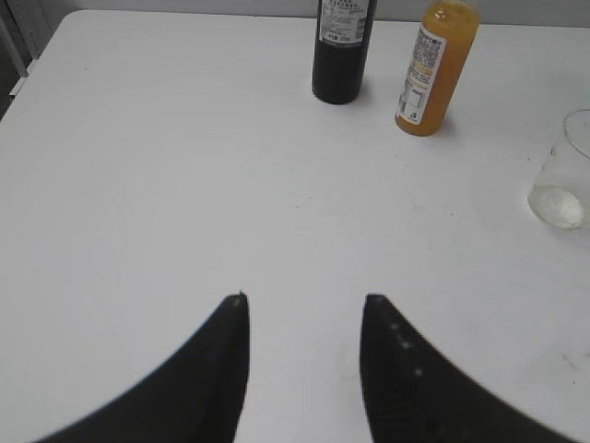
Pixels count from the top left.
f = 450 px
Where does the juice sit relative to the end effector, in its frame, along all three axes? -> 4.3 centimeters right, 6.5 centimeters up and 41.5 centimeters forward.
